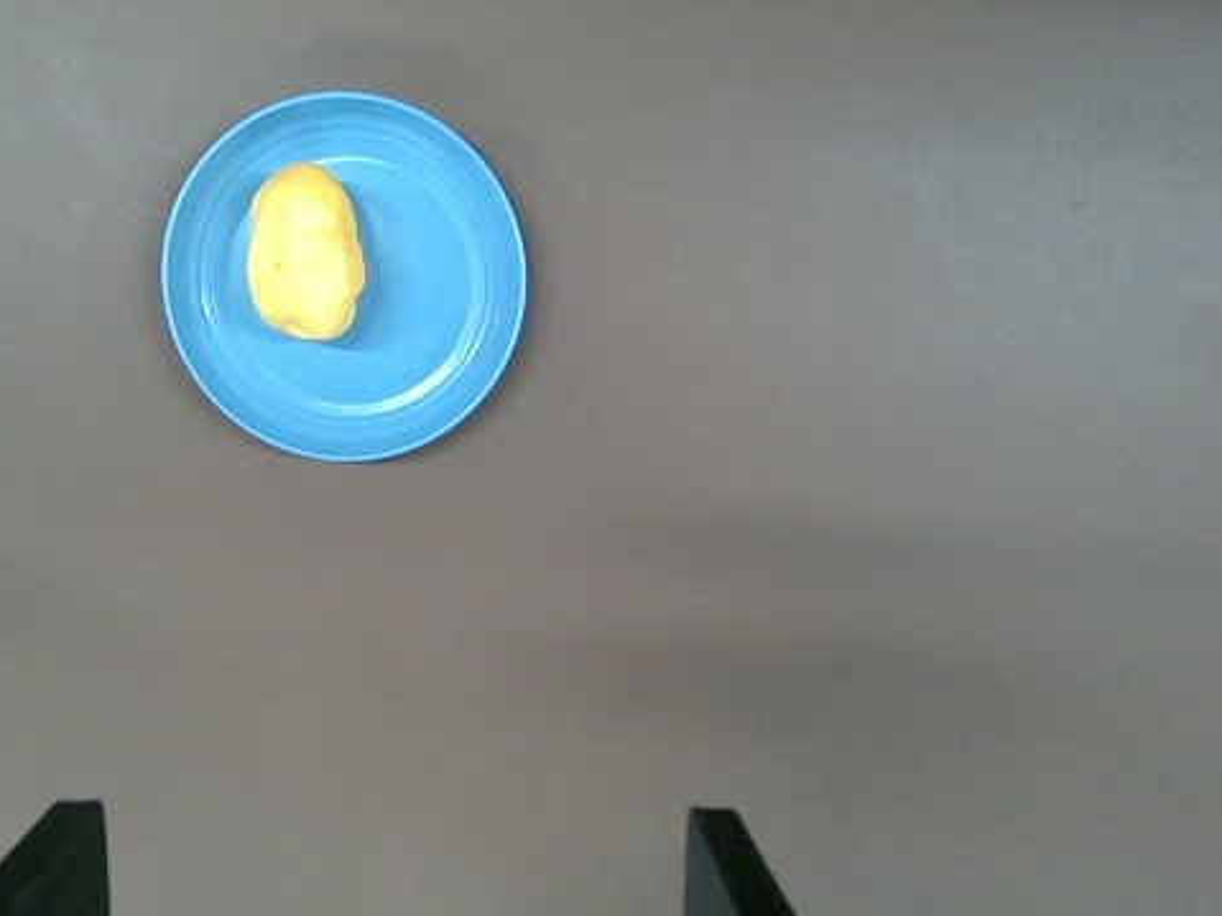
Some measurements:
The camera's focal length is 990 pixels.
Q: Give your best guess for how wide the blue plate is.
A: 19.9 centimeters
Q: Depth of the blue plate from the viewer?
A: 56.9 centimeters
